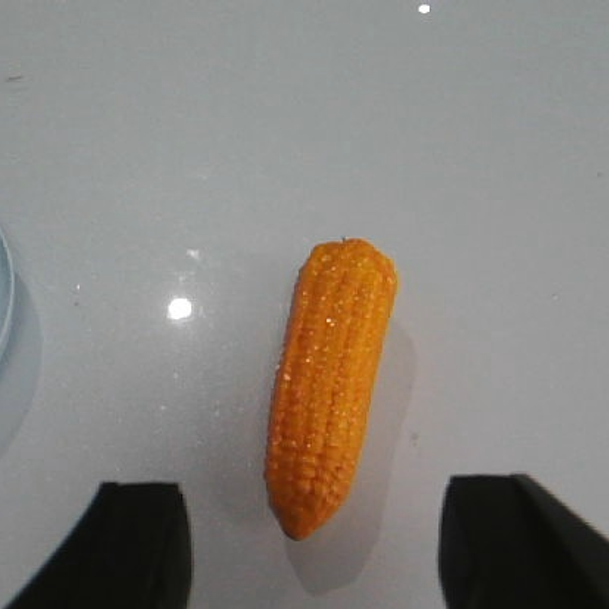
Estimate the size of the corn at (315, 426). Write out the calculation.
Physical size: about 13.3 cm
Endpoints: (291, 538), (356, 240)
Size in pixels = sqrt((356 - 291)^2 + (538 - 240)^2) = 305 px
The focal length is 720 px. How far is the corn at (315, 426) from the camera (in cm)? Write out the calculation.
Distance from the camera = focal length * physical size / size in pixels = 720 * 13.3 / 305 = 31.4 cm
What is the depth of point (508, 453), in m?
0.32
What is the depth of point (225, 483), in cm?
31.9
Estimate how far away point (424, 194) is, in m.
0.39
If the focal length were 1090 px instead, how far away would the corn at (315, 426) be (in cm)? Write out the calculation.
Distance from the camera = focal length * physical size / size in pixels = 1090 * 13.3 / 305 = 47.5 cm
